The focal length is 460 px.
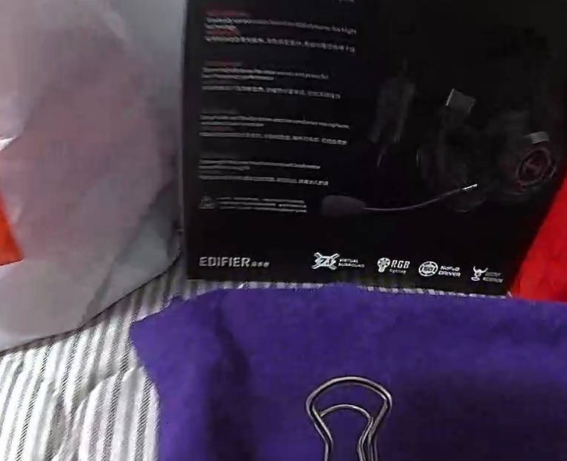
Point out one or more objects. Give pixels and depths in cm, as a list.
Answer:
- striped bed sheet (7,442): 17.5 cm
- purple fleece cloth (469,412): 19.7 cm
- black headset box (379,69): 19.6 cm

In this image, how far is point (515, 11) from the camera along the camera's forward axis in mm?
175

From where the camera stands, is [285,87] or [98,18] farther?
[285,87]

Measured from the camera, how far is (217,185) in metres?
0.230

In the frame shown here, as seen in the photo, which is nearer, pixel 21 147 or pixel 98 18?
pixel 21 147

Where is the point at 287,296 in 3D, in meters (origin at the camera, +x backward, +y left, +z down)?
(-0.210, -0.002, 0.030)

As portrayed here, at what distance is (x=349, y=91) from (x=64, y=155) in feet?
0.402

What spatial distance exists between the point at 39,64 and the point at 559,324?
274mm

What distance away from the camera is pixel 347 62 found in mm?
195

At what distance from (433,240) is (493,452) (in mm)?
123

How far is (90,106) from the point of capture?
0.533 ft

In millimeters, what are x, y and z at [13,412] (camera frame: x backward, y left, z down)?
(-188, 139, 79)

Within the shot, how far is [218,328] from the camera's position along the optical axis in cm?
19.4

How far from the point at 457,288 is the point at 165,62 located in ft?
0.704

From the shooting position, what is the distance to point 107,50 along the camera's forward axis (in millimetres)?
162

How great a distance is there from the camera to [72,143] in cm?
16.1

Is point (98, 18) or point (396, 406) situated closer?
point (98, 18)

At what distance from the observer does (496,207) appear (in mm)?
239
